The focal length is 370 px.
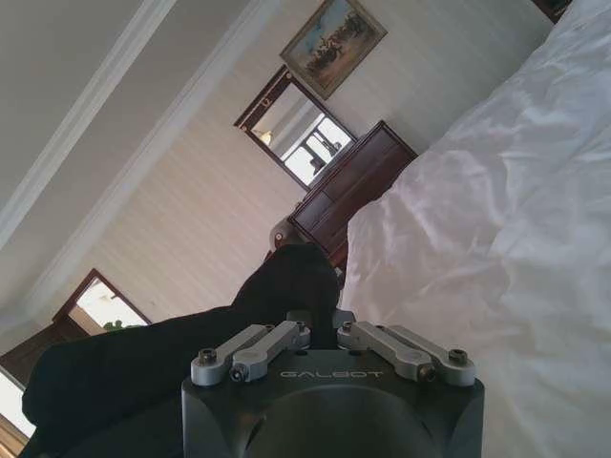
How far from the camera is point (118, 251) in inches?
161.14

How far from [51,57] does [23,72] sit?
187 mm

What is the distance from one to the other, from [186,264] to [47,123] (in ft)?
6.071

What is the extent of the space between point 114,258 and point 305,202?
2340 mm

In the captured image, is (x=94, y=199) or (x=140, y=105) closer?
(x=140, y=105)

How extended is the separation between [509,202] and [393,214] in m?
0.589

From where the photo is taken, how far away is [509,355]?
1.098 ft

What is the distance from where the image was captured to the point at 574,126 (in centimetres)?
59.6

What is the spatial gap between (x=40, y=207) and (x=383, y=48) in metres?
3.311

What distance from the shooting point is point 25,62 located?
2201 millimetres

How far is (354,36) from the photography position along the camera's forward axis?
3346 millimetres

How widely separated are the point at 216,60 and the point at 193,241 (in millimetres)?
1815

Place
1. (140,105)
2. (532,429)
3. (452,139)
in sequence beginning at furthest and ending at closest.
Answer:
(140,105), (452,139), (532,429)

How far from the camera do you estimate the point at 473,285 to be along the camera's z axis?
46.7cm

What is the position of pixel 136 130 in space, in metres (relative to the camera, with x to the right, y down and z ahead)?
(-1.537, -0.953, 3.465)

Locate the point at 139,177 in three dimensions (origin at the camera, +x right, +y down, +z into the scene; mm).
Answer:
(-1681, -568, 3886)

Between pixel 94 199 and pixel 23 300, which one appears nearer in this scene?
pixel 94 199

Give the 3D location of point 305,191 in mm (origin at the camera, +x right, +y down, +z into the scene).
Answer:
(48, -399, 3645)

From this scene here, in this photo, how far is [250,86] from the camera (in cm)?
356.7

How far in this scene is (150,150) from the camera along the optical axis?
12.424 ft

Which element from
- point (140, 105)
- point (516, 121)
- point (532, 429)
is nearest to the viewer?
point (532, 429)

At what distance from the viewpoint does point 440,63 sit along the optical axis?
329.9cm

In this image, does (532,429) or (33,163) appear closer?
(532,429)
